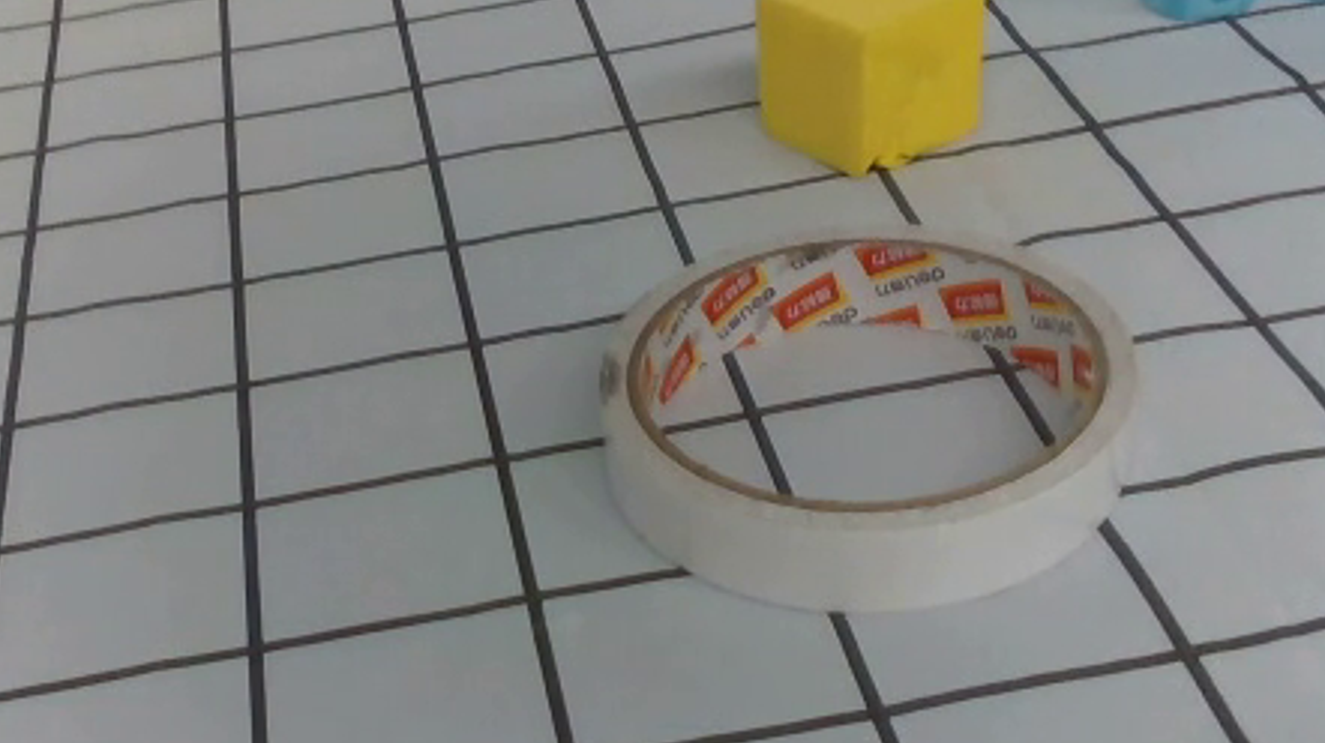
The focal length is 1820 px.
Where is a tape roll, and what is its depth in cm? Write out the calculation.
Location: (972, 540)
Opposite edges: (608, 441), (1134, 397)
Size in the image = sqrt((1134 - 608)^2 + (441 - 397)^2) = 528 px
Real size: about 9.2 cm
Distance from the camera = focal length * real size / size in the image = 1820 * 9.2 / 528 = 31.7 cm
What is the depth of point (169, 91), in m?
0.512
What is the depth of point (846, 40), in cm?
40.6
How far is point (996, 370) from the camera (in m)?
0.361
